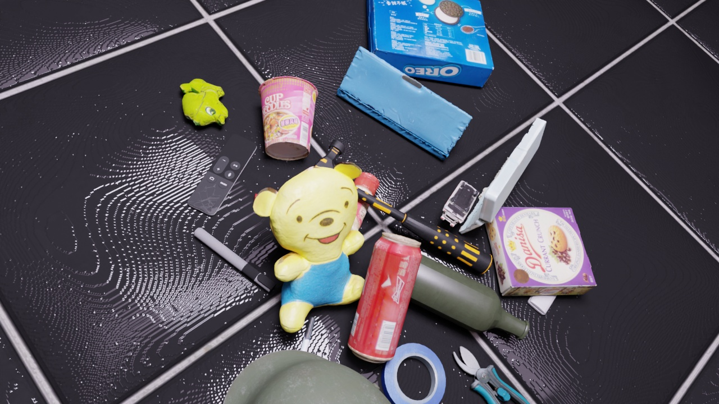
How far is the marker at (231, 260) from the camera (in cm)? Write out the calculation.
Opposite edges: (195, 229), (273, 289)
True size across the view ≈ 14.0 cm
Apparent size = √((273 − 195)² + (289 − 229)²) = 98 px
Focal length ≈ 520 px
Depth = focal length × true size / apparent size = 520 × 14.0 / 98 = 74.3 cm
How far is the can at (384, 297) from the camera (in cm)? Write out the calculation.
Opposite edges: (402, 236), (367, 361)
True size across the view ≈ 17.8 cm
Apparent size = √((402 − 367)² + (361 − 236)²) = 130 px
Depth = focal length × true size / apparent size = 520 × 17.8 / 130 = 71.2 cm
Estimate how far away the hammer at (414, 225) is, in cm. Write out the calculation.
Opposite edges: (327, 154), (485, 273)
True size across the view ≈ 30.5 cm
Apparent size = √((485 − 327)² + (273 − 154)²) = 198 px
Depth = focal length × true size / apparent size = 520 × 30.5 / 198 = 80.1 cm
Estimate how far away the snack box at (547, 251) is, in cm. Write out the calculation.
Opposite edges: (491, 252), (586, 252)
True size across the view ≈ 15.5 cm
Apparent size = 586 − 491 = 95 px
Depth = focal length × true size / apparent size = 520 × 15.5 / 95 = 84.8 cm
